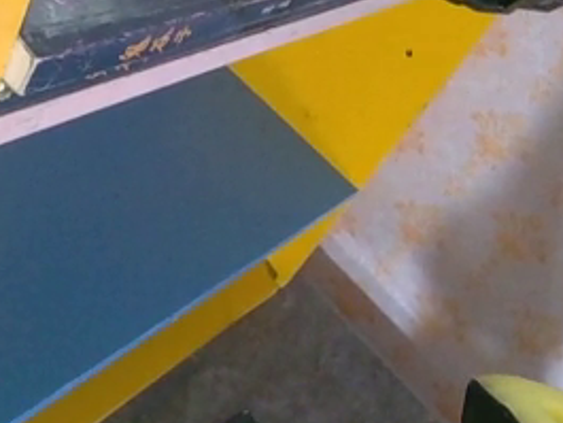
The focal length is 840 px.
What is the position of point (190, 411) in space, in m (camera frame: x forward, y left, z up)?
(0.677, 0.073, -0.156)

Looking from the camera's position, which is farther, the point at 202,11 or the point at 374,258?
the point at 374,258

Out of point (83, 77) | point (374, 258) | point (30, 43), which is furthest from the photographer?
point (374, 258)

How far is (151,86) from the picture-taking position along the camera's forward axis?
25.8 cm

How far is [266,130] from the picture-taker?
0.725 meters

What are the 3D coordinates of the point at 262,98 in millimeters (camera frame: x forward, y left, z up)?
(753, 18, 102)

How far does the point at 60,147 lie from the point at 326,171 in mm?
243

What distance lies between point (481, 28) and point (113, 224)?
0.302m

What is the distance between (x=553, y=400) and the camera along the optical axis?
0.089 meters

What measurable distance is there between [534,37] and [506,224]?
0.174 meters

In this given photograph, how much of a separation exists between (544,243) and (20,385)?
49.6cm

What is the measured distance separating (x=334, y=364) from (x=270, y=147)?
0.216m

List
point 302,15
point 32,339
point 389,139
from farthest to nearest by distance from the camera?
point 389,139 → point 32,339 → point 302,15

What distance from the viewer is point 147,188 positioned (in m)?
0.604

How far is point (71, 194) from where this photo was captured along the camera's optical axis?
56.4 centimetres

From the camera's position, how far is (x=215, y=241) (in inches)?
23.81

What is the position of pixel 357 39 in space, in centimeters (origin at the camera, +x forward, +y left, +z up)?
(67.7, -6.2, 14.0)

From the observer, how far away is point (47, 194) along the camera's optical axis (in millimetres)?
553

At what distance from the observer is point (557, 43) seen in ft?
2.302

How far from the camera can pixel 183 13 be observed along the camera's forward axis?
0.793 ft

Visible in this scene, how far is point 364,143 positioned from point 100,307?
0.292 metres

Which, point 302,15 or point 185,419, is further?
point 185,419

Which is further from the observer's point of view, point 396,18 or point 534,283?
point 534,283
